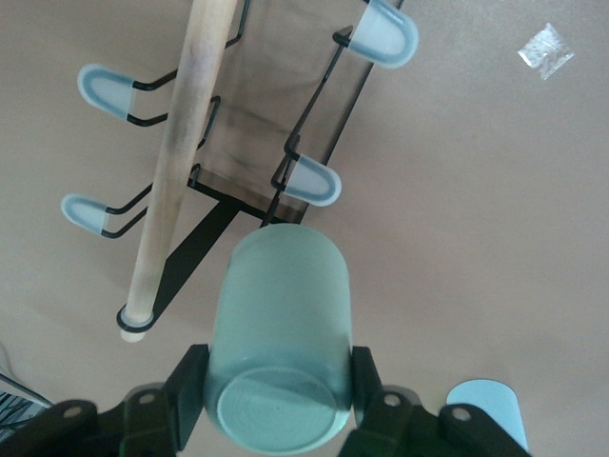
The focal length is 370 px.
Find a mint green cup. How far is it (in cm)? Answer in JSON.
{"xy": [278, 381], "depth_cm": 12.6}
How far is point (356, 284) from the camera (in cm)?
37.8
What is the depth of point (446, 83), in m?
0.28
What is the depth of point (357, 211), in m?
0.34
